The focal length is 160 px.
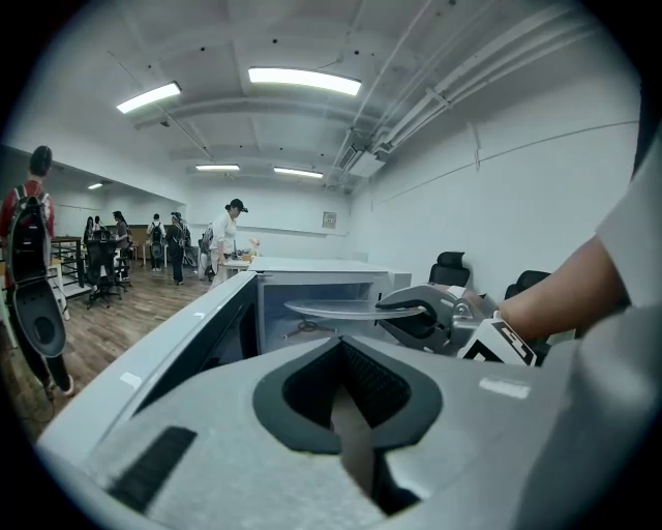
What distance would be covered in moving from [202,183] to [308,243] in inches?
156.11

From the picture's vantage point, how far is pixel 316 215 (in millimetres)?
4824

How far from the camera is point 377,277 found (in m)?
0.43

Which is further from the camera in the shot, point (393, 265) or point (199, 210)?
point (199, 210)

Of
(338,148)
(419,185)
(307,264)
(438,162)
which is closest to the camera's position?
(307,264)

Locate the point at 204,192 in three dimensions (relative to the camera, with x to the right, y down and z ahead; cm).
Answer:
(-405.0, -215.0, 373.0)

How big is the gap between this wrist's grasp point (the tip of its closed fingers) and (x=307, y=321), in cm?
45.6

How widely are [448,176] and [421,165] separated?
0.64 meters

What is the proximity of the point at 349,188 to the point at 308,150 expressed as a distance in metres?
1.92

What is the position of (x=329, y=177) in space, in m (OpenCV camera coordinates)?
(-0.194, -2.501, 4.302)

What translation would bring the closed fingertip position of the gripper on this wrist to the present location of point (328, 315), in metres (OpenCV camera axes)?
(-0.018, 0.020, 0.098)

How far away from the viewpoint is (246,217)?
4.25m

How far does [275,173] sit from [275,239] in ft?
6.63

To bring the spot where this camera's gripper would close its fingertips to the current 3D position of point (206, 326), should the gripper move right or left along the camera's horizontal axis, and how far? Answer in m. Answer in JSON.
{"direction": "left", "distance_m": 0.101}

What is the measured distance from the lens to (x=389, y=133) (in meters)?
1.94

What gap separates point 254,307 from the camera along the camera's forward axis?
25.1 centimetres

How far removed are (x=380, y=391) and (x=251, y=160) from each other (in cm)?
499.1

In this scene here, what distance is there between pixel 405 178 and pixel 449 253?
1694mm

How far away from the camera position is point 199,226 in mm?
3840

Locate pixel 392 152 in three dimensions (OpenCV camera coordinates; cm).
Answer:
(120.2, -232.5, 282.6)

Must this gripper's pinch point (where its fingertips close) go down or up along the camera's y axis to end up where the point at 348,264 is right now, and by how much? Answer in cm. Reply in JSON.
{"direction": "up", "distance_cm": 4.4}

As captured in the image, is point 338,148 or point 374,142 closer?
point 374,142

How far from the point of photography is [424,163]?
6.497 feet

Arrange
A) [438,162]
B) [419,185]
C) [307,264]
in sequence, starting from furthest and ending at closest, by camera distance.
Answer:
[419,185] → [438,162] → [307,264]

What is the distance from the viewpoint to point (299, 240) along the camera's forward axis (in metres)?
4.79

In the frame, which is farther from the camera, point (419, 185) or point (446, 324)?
point (419, 185)

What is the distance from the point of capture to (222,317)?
12.0cm
